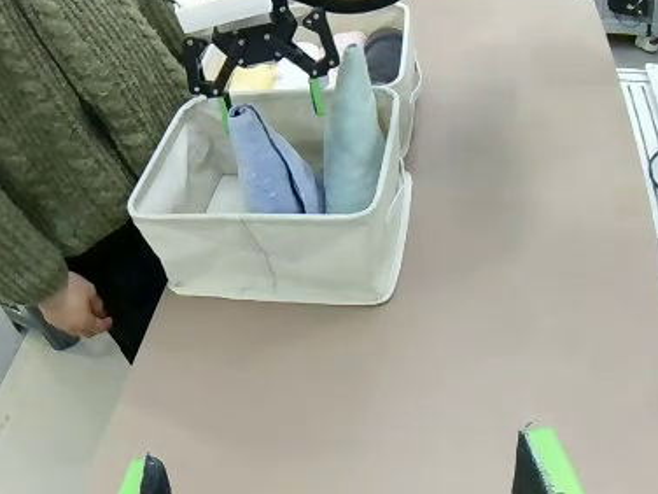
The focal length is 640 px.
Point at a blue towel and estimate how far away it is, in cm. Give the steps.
Location: (275, 176)
Endpoints: (261, 116), (286, 212)
Size in the image = √((286 − 261)² + (212 − 116)²) = 99 px
Physical size ≈ 10.2 cm
Distance = focal length × physical size / size in the image = 640 × 10.2 / 99 = 65.9 cm
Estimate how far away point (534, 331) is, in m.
0.63
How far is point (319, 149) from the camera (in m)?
0.82
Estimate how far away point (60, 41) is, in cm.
70.8
